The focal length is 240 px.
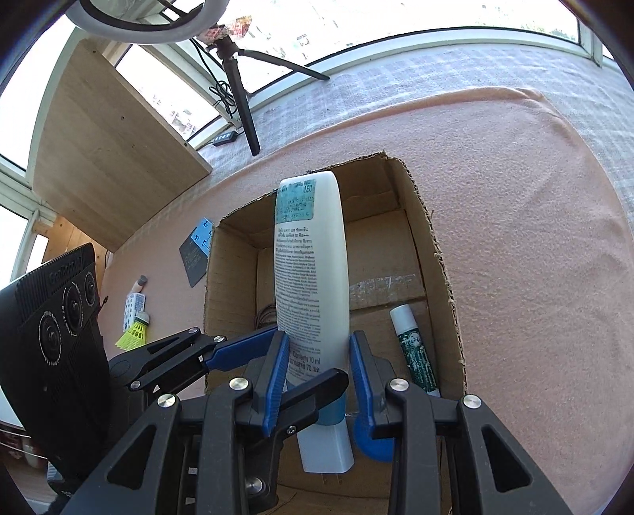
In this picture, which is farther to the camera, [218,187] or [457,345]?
[218,187]

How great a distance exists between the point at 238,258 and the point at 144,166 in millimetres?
346

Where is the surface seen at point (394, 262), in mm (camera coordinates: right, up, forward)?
(59, 10, 183)

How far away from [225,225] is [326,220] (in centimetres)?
14.3

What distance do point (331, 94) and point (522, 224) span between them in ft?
1.067

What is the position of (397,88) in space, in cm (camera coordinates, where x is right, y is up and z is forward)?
(10.9, 25.7, 25.1)

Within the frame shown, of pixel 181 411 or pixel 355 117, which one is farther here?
pixel 355 117

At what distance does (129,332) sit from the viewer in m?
0.312

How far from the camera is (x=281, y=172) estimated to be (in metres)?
0.285

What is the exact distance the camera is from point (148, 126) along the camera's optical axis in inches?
10.98

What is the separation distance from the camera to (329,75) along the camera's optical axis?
12.86 inches

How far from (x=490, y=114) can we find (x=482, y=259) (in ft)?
0.591

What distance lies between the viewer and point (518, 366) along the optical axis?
12.1 centimetres

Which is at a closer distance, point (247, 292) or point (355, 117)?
point (247, 292)

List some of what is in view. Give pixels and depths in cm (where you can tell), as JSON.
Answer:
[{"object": "tripod", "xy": [238, 86], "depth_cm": 25.5}, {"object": "green-labelled stick", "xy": [415, 348], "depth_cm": 14.6}, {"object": "yellow shuttlecock", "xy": [135, 330], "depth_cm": 31.8}, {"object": "blue disc", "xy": [369, 439]}, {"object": "patterned pack", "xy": [132, 309], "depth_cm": 34.3}]

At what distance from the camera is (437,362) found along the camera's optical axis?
0.147 m

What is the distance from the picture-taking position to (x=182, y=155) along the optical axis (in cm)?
34.4

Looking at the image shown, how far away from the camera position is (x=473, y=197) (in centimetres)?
17.1
